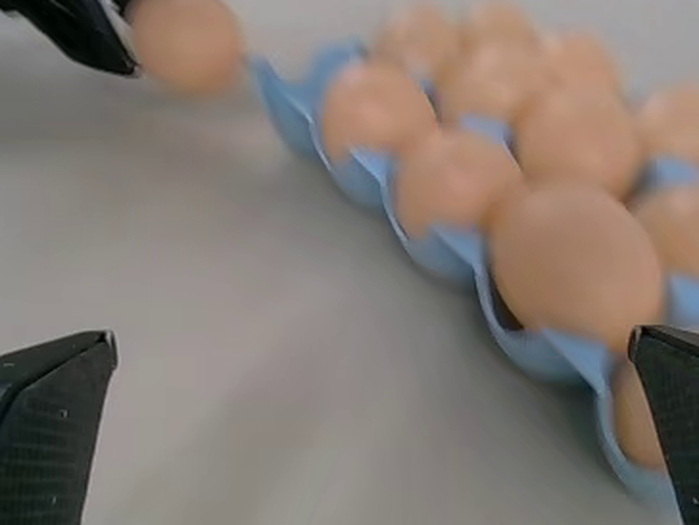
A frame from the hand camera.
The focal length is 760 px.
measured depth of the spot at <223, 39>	0.304 m.
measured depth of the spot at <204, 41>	0.298 m.
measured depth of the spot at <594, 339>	0.201 m.
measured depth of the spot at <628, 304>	0.202 m.
